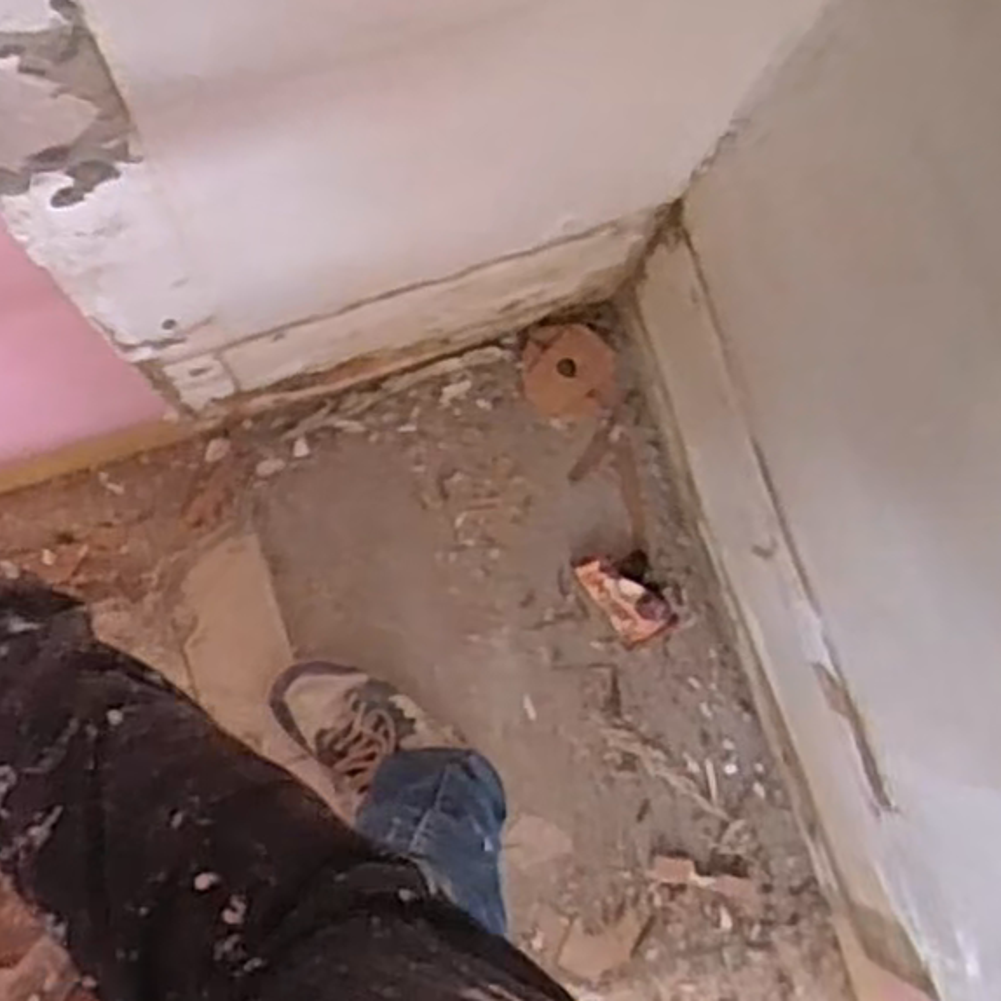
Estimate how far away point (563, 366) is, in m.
1.367
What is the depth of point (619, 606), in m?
1.317
